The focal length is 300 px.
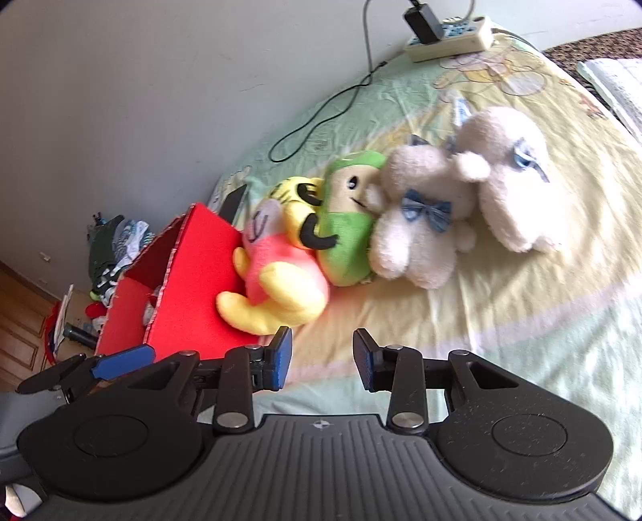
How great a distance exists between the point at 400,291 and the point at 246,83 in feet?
1.905

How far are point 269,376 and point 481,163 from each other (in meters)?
0.184

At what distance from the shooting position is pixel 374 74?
0.508 meters

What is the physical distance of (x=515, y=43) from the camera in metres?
0.295

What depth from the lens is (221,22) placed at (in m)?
0.443

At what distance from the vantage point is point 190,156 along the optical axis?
743 millimetres

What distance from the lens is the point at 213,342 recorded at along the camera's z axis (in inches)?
11.31

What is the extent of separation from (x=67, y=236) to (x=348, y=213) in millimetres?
1506

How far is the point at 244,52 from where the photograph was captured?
507mm

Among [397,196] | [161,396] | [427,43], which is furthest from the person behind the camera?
[427,43]

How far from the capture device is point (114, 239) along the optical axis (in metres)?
0.772

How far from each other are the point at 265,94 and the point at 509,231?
2.016 ft

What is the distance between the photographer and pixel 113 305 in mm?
438

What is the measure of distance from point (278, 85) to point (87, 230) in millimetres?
1078

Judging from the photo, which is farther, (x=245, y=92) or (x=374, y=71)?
(x=245, y=92)

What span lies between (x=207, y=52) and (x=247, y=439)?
2.299ft

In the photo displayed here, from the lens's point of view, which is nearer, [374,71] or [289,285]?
[289,285]

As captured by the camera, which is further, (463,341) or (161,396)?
(463,341)

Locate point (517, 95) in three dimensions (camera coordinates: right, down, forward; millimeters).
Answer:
(229, -195, 258)

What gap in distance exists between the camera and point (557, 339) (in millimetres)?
147

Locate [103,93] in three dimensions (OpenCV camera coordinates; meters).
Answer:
(-0.578, -0.442, 0.540)

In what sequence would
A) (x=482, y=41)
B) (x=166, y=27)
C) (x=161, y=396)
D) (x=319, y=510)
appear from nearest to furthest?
(x=319, y=510) < (x=161, y=396) < (x=482, y=41) < (x=166, y=27)

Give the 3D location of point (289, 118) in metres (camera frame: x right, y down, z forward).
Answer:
(-0.078, -0.333, 0.647)
